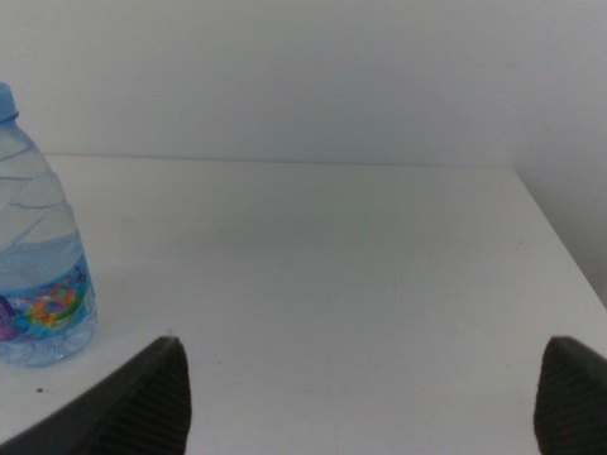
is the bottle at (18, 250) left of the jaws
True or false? True
